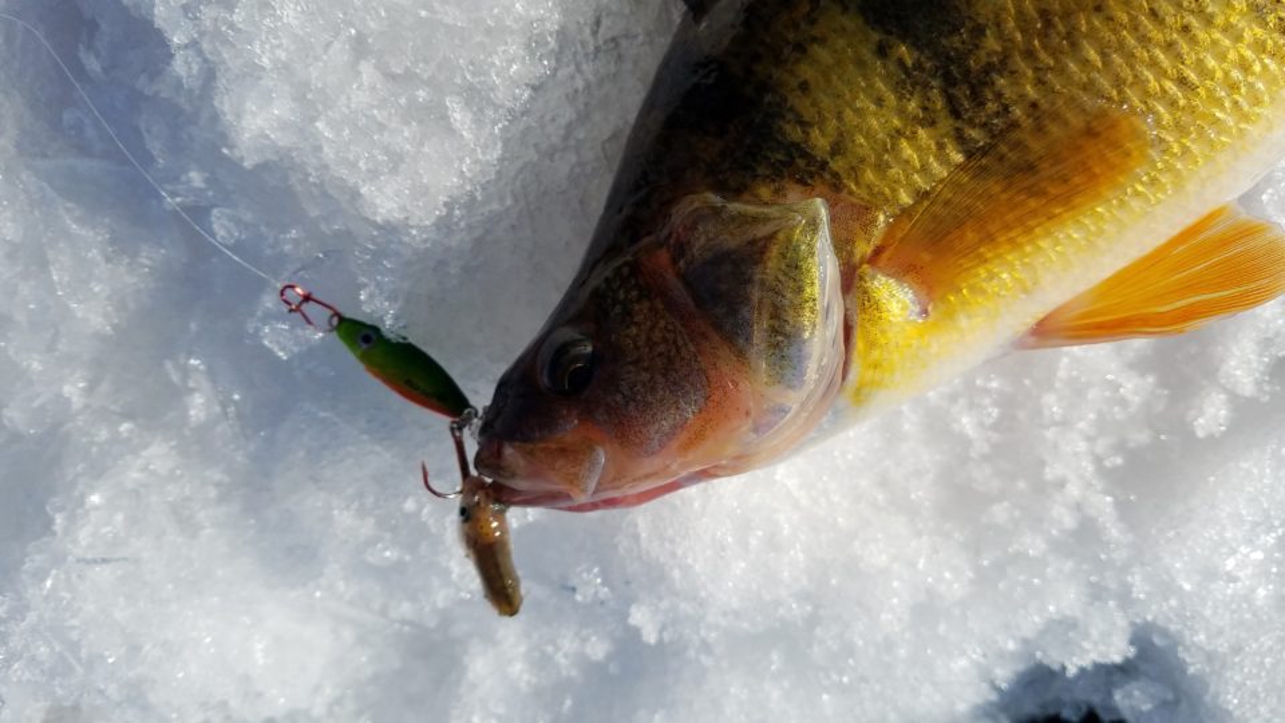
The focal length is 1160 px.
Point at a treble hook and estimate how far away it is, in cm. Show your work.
Location: (459, 454)
Endpoints: (438, 496), (471, 407)
Apparent size = √((471 - 438)² + (496 - 407)²) = 95 px
Real size ≈ 1.6 cm
Distance from the camera = focal length · real size / apparent size = 1160 · 1.6 / 95 = 19.5 cm
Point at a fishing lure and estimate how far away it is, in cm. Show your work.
Location: (462, 415)
Endpoints: (296, 284), (521, 605)
Apparent size = √((521 - 296)² + (605 - 284)²) = 392 px
Real size ≈ 6.7 cm
Distance from the camera = focal length · real size / apparent size = 1160 · 6.7 / 392 = 19.8 cm
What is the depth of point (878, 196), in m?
0.179
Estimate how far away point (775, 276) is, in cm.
17.1
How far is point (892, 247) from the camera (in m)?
0.181
